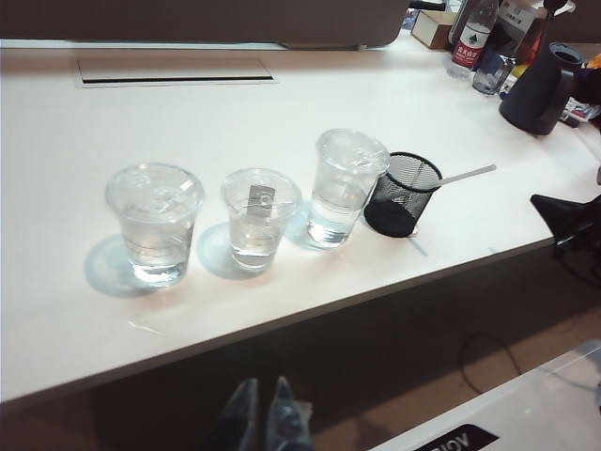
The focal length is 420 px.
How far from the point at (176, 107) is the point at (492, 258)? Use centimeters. 60.9 cm
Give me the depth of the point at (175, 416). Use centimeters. 109.7 cm
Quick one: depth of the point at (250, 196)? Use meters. 0.492 m
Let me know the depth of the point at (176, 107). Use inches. 30.8 in
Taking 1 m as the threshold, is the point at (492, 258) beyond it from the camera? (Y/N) N
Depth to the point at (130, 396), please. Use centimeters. 111.0 cm
